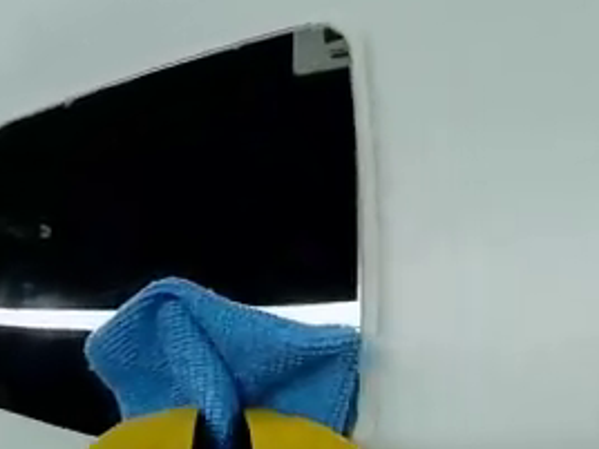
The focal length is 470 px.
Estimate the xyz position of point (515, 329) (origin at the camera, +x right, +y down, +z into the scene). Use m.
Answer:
(0.065, 0.031, 0.126)

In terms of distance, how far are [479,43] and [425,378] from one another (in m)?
0.12

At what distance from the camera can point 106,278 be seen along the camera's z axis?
0.569 feet

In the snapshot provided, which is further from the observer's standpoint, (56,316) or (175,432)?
(56,316)

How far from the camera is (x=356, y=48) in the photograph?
18.2cm

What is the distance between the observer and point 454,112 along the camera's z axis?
0.16 m

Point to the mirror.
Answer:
[170,173]

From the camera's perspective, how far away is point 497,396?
0.12 m

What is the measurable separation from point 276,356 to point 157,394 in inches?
1.48

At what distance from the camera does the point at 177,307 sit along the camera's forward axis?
122 millimetres

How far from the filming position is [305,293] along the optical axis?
0.14 metres

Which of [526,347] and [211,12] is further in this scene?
[211,12]

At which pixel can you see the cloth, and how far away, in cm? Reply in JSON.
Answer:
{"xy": [226, 354], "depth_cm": 11.4}

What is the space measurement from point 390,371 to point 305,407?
0.03m

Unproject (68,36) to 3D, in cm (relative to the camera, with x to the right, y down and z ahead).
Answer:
(-15.2, -12.9, 27.2)

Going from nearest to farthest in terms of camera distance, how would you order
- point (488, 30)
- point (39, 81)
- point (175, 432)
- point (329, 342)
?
point (175, 432)
point (329, 342)
point (488, 30)
point (39, 81)

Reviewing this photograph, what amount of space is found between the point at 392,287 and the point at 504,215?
42 millimetres

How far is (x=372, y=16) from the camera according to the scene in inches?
7.32

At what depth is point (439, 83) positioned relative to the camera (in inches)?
6.44
